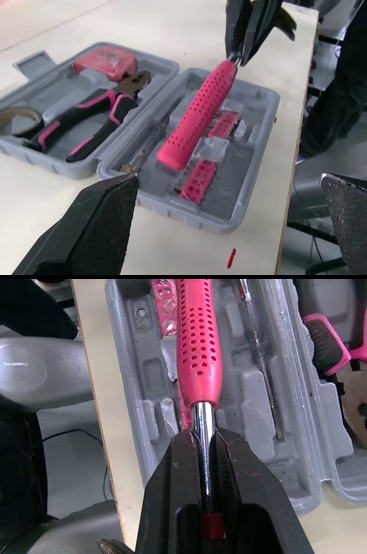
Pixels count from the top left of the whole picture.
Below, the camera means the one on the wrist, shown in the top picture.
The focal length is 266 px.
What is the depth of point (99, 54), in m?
0.321
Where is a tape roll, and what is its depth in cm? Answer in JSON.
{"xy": [16, 120], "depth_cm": 23.7}
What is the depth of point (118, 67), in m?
0.306
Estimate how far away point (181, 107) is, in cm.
27.9
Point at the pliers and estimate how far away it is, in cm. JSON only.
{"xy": [71, 119], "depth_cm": 24.2}
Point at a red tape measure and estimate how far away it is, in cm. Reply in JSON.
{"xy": [104, 62], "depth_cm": 31.1}
